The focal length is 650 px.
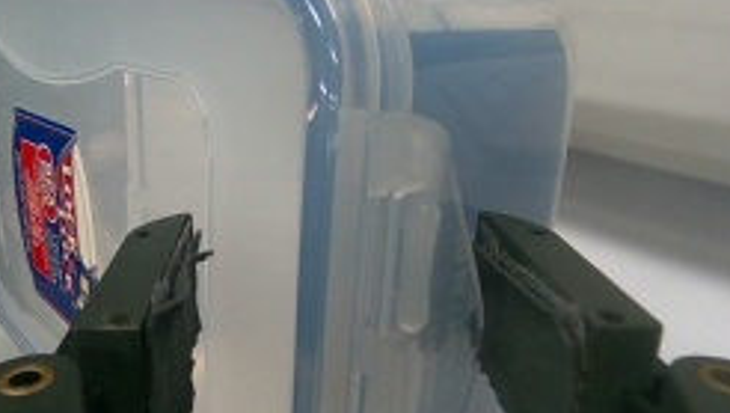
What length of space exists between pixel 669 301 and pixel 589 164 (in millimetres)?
72

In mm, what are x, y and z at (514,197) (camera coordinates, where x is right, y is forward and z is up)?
(27, 121, 2)

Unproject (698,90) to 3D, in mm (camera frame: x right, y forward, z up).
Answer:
(132, 278, 46)

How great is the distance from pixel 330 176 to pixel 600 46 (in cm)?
26.7

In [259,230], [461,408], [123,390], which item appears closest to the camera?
[123,390]

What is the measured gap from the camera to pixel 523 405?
0.289ft

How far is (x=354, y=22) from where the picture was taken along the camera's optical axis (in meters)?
0.078

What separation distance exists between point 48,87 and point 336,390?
14.3 centimetres

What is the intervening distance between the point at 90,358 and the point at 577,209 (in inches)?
9.70

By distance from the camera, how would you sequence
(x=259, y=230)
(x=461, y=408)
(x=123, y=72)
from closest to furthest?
1. (x=259, y=230)
2. (x=461, y=408)
3. (x=123, y=72)

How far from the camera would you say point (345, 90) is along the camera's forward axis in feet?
0.257

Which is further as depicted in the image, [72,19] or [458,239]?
[72,19]

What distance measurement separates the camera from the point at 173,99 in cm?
11.8

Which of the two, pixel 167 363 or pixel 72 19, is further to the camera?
pixel 72 19

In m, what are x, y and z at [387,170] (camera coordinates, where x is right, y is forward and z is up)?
(0.003, 0.083, 0.004)

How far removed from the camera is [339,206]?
0.081 metres

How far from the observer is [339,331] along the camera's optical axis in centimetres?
8.6

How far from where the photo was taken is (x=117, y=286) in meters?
0.075

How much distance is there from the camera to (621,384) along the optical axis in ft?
0.252

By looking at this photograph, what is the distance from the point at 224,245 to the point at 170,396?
0.120ft

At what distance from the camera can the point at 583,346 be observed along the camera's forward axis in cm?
7.6

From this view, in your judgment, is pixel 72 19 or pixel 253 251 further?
pixel 72 19

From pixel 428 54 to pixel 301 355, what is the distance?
0.149 feet
